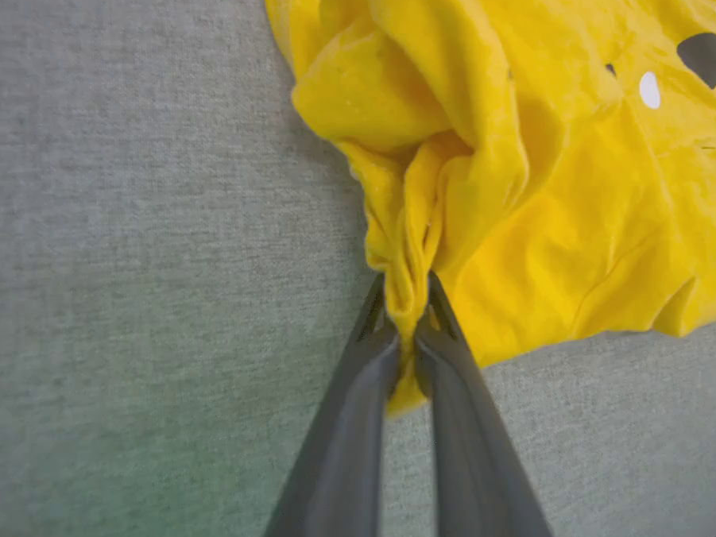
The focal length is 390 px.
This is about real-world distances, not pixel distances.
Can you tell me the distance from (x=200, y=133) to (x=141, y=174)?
0.70 inches

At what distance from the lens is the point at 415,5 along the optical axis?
0.07m

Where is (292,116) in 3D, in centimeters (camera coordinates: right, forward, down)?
(-1.9, 11.1, -4.4)

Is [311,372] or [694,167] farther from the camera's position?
[694,167]

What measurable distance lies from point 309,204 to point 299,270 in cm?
1.9

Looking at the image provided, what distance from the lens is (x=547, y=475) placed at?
0.406 ft

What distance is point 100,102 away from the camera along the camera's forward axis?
0.10m

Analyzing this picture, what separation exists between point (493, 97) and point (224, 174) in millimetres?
70

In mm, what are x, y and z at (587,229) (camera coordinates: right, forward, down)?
(69, 111, -12)

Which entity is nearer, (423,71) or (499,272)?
(423,71)

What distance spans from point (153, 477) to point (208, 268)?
0.162 ft

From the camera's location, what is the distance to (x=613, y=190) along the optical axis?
109mm

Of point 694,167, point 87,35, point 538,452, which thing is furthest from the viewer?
point 694,167

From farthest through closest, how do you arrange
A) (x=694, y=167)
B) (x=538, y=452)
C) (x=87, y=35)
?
(x=694, y=167) > (x=538, y=452) > (x=87, y=35)

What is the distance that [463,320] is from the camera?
0.11 meters

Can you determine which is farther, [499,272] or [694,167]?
[694,167]

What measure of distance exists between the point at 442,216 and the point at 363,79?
0.04 metres

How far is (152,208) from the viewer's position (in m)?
0.10

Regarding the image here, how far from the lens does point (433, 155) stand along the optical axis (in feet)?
0.30

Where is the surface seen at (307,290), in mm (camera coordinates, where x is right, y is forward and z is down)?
(-13, 106, 6)

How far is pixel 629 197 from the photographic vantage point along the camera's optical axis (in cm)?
11.0

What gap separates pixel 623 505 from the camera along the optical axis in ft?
0.44

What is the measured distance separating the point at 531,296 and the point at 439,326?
4.0 centimetres
